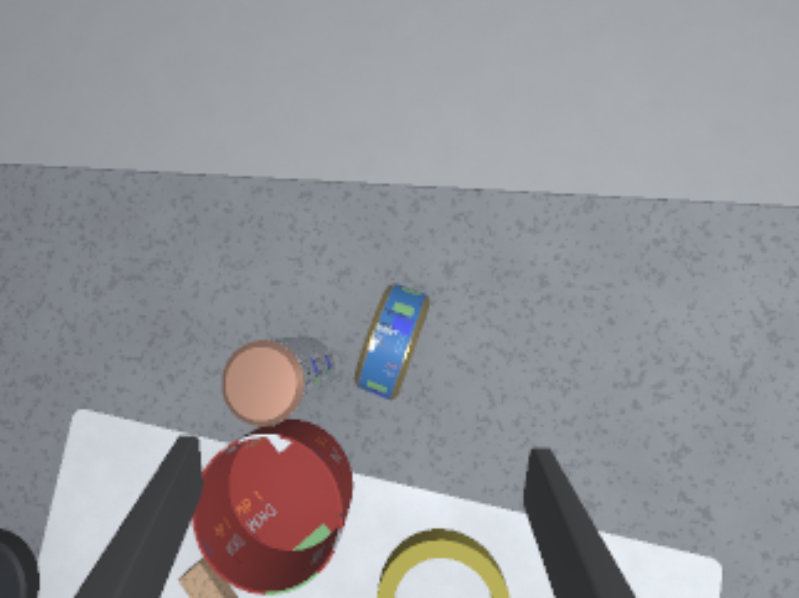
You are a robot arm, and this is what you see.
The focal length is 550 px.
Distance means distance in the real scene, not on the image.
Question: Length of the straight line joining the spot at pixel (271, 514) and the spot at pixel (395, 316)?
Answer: About 20.8 centimeters

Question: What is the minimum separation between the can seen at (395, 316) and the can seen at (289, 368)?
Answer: About 2.2 centimeters

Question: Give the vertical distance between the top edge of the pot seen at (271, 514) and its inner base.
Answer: About 6.8 centimeters

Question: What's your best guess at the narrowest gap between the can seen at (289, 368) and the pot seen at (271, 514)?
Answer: About 1.6 centimeters

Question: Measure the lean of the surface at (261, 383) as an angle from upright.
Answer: About 90°

